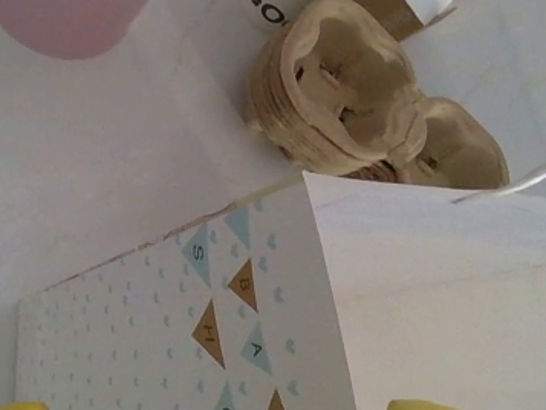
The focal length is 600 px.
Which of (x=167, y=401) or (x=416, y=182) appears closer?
(x=167, y=401)

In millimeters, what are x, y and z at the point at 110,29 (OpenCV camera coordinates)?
(-102, -110, 369)

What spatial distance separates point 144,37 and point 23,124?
114mm

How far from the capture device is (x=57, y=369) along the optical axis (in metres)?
0.256

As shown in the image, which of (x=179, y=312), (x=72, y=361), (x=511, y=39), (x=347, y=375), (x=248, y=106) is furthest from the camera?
(x=511, y=39)

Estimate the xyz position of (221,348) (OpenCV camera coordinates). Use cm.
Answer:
(-1.3, 3.6, 15.2)

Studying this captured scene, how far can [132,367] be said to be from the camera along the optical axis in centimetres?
19.4

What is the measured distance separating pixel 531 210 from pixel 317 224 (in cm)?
8.1

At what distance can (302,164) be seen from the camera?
0.445 m

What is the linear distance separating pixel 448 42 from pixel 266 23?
234mm

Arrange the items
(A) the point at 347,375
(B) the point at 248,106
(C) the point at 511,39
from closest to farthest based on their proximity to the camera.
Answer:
1. (A) the point at 347,375
2. (B) the point at 248,106
3. (C) the point at 511,39

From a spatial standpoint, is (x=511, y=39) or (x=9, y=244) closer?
(x=9, y=244)

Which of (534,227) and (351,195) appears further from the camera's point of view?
(534,227)

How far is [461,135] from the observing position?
0.471 meters

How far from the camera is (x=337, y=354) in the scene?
0.120 m

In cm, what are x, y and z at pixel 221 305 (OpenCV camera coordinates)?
(-1.3, 2.5, 15.1)

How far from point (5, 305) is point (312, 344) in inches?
10.38

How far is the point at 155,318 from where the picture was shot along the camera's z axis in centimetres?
18.1

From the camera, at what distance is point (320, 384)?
0.406ft

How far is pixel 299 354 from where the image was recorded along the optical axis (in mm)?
129

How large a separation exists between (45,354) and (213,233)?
0.165 meters

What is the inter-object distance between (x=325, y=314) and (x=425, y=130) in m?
0.348

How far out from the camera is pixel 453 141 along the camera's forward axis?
1.554ft
